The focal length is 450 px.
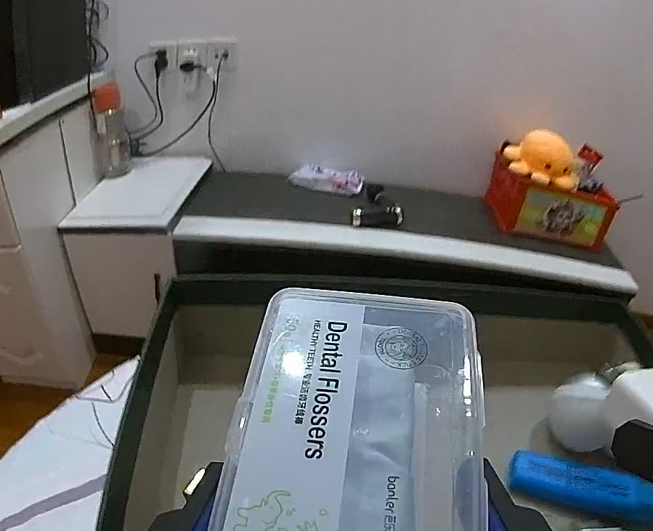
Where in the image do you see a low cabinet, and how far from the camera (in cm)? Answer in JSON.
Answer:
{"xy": [399, 232], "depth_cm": 103.3}

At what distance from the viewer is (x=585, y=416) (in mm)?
192

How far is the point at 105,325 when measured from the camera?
1125 mm

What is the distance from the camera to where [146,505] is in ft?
0.50

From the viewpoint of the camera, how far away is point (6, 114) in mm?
752

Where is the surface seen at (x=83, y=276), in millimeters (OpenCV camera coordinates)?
(-618, 3, 1028)

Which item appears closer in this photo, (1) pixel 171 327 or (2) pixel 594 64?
(1) pixel 171 327

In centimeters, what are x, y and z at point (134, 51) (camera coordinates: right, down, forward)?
(-53.1, -62.6, 107.4)

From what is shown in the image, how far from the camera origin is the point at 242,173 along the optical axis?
49.26 inches

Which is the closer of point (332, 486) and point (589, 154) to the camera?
point (332, 486)

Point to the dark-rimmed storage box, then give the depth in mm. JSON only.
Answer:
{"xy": [136, 399], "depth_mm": 166}

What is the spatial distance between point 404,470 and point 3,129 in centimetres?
95.3

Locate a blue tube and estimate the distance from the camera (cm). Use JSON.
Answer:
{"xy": [587, 487], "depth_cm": 17.5}

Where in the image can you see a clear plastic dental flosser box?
(355,465)

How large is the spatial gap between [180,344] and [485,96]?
1.15m

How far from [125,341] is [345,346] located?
47.44 inches

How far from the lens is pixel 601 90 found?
1066 millimetres

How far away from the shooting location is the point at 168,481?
179 mm

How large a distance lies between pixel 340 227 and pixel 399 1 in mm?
624

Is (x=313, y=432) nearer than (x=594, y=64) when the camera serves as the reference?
Yes

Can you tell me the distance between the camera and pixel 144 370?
0.18m
